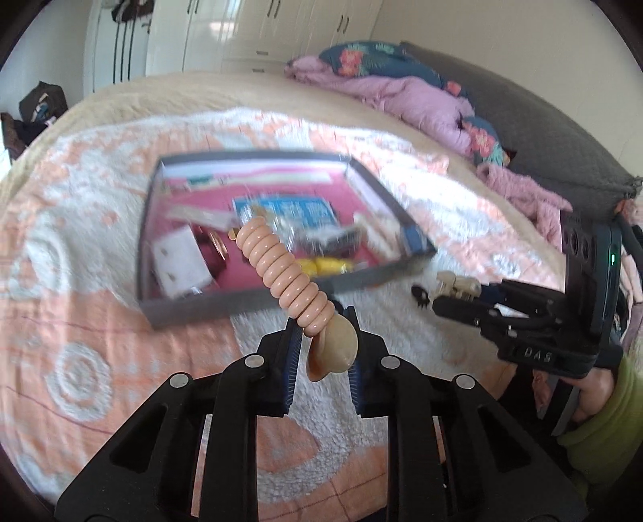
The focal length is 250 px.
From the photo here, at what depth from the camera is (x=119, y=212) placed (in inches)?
8.66

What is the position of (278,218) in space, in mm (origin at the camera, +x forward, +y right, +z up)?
(249, -44, 39)

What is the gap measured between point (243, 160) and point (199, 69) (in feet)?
7.979

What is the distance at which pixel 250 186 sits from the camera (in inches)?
12.24

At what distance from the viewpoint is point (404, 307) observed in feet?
0.809

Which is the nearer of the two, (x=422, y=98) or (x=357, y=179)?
(x=357, y=179)

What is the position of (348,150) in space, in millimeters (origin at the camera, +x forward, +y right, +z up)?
(462, 53, 211)

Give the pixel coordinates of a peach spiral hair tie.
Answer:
[281, 273]

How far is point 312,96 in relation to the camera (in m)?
0.927

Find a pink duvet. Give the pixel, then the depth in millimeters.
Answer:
(422, 105), 931 millimeters

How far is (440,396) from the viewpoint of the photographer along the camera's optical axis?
0.065m

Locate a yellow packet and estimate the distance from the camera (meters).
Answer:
(321,264), 0.216 meters

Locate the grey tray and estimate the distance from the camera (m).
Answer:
(249, 309), 0.188 m

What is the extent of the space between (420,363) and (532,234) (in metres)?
0.652

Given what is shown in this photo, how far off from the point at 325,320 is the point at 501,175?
3.005ft

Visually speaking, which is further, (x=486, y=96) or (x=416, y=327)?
(x=486, y=96)

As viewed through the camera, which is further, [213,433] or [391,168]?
[391,168]

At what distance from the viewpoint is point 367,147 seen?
1.648 ft

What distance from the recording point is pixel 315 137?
1.479ft

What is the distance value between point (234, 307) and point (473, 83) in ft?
6.112

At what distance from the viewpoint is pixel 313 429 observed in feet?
0.470
